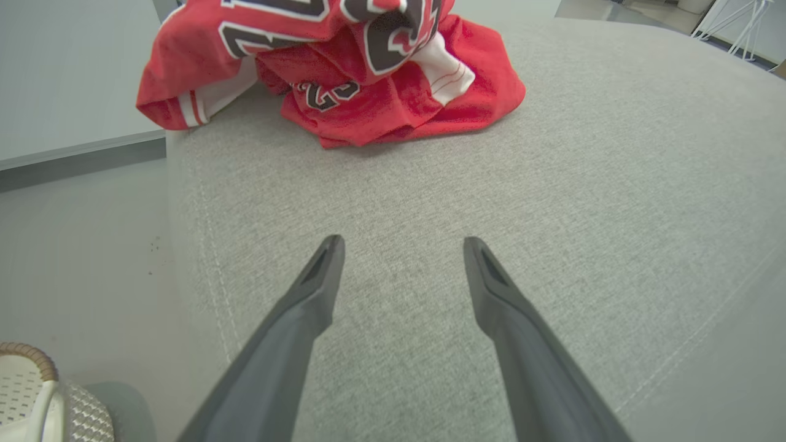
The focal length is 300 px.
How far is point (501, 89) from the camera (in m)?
0.20
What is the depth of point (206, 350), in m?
0.14
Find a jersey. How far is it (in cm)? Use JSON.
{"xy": [375, 63], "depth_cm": 15.2}
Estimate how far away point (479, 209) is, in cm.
16.8
